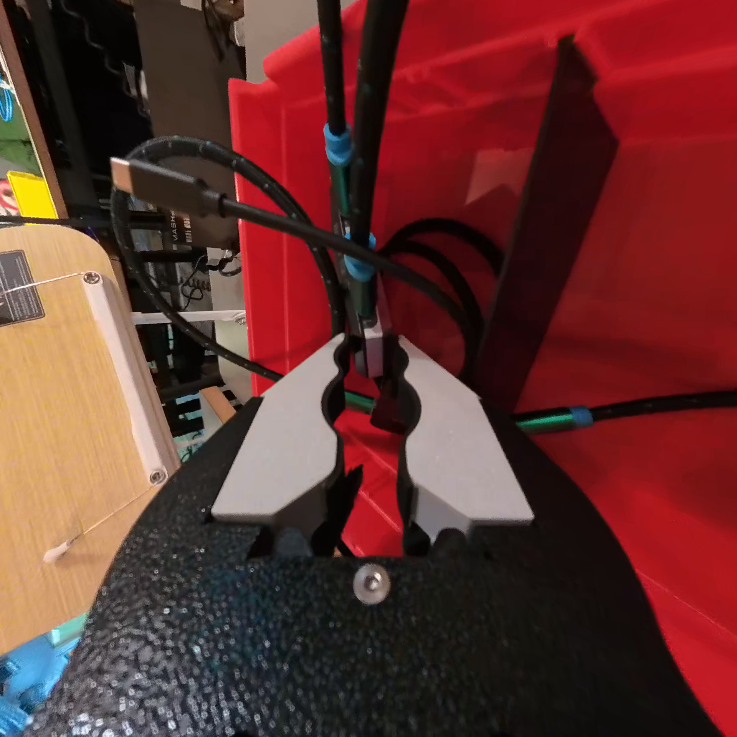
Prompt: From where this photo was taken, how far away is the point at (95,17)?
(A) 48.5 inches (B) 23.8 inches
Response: (A) 48.5 inches

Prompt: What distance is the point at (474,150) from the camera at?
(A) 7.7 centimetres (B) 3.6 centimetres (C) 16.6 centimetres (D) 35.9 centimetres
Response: (C) 16.6 centimetres

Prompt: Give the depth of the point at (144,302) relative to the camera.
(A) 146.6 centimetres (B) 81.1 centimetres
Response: (A) 146.6 centimetres

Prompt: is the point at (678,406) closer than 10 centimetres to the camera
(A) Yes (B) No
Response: (B) No

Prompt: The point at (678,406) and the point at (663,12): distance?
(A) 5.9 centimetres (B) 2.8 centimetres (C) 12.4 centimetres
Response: (C) 12.4 centimetres

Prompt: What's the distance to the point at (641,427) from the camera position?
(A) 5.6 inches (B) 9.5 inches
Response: (A) 5.6 inches

